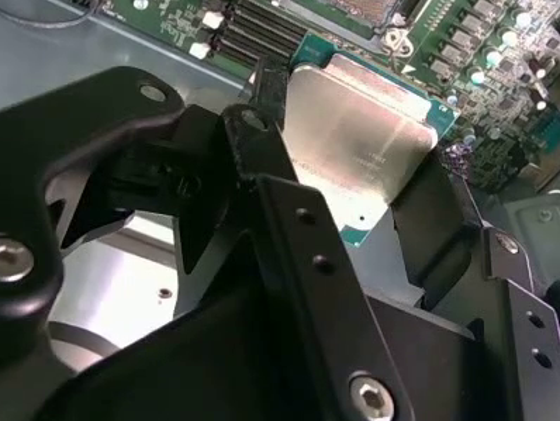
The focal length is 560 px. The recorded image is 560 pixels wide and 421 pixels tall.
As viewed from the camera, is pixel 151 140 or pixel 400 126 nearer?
pixel 151 140

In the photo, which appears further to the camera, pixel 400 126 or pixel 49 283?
pixel 400 126

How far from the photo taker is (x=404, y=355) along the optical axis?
0.278 feet

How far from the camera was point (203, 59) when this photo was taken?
1.076 feet

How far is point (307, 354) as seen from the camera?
0.068 meters

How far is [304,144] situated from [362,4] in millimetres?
180

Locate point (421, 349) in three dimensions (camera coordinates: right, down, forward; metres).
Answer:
(0.022, 0.021, 0.087)

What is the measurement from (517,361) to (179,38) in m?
0.286

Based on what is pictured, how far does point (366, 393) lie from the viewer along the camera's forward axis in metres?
0.066

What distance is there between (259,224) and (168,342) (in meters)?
0.024

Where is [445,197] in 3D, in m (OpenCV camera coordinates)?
(0.040, -0.003, 0.134)

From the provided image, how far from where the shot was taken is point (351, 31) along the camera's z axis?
1.013 feet

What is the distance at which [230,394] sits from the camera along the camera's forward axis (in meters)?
0.068

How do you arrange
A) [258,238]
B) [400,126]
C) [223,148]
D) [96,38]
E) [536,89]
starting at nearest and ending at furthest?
[258,238] < [223,148] < [400,126] < [96,38] < [536,89]

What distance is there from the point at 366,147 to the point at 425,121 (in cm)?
1.8

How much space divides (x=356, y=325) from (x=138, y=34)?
0.952 feet

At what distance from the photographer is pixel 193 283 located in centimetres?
10.6

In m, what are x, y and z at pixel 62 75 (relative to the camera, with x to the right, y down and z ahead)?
(-0.103, -0.065, 0.266)

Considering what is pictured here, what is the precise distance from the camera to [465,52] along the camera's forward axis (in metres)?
0.311

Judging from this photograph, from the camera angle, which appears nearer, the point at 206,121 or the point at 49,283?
the point at 49,283

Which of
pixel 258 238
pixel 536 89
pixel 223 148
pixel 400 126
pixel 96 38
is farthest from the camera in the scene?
pixel 536 89

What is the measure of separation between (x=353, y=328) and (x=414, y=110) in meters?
0.091

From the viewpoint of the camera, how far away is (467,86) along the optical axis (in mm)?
326
